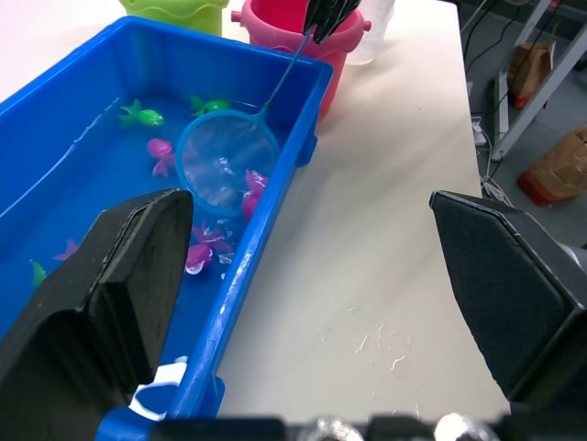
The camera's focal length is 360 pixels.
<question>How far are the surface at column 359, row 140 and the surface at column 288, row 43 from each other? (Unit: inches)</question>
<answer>5.1 inches</answer>
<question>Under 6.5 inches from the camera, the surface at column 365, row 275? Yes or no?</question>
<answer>no</answer>
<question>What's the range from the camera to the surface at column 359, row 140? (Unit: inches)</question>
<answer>15.5 inches</answer>
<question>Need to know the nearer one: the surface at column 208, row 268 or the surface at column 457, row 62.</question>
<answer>the surface at column 208, row 268</answer>
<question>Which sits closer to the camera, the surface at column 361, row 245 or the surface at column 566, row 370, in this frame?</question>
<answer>the surface at column 566, row 370</answer>
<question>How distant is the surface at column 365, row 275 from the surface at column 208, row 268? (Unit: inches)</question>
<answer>4.8 inches</answer>
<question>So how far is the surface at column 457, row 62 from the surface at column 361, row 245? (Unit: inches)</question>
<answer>15.3 inches</answer>
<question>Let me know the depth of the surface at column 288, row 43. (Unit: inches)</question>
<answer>12.3 inches</answer>
